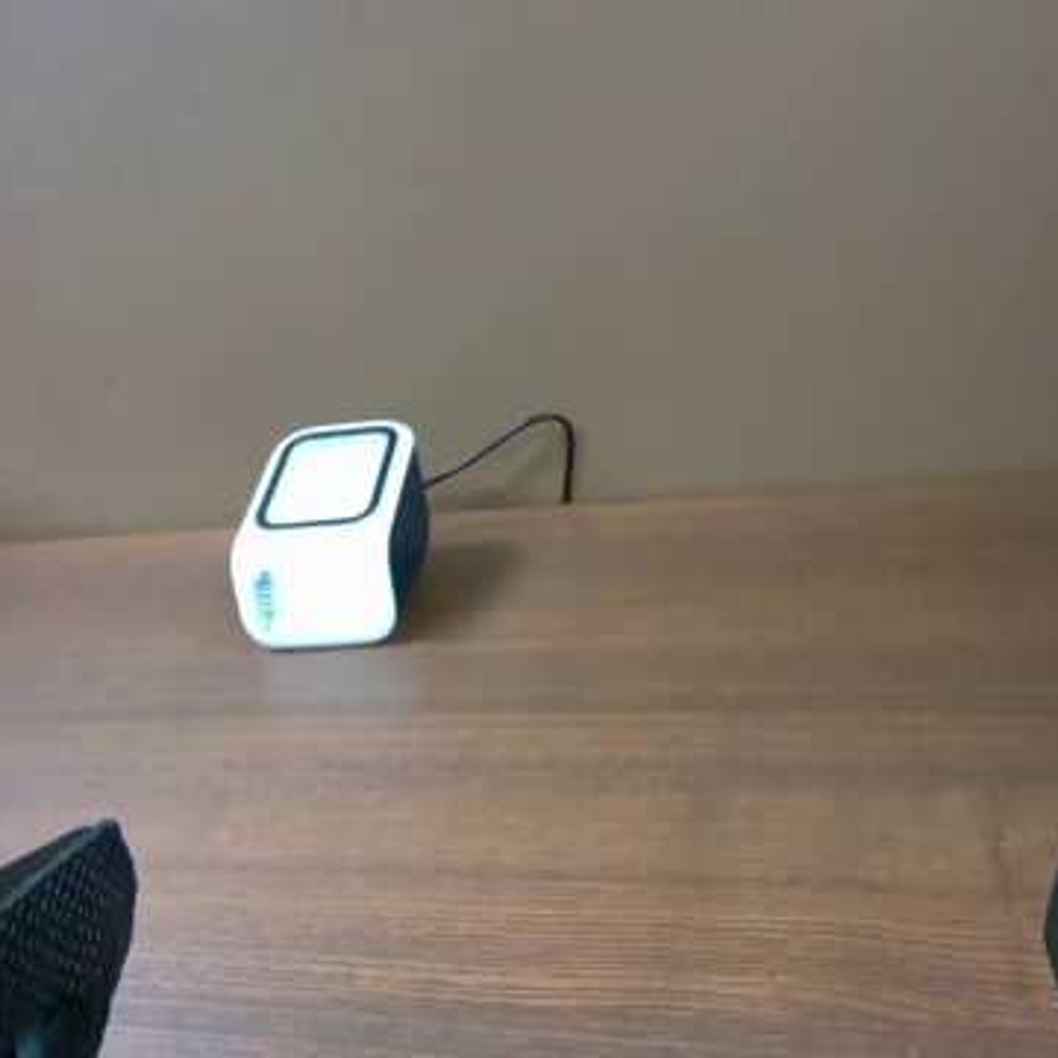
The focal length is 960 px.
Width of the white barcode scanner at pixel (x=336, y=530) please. Something like 103 millimeters.
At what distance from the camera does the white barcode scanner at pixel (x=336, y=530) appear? Roughly 503 millimeters.
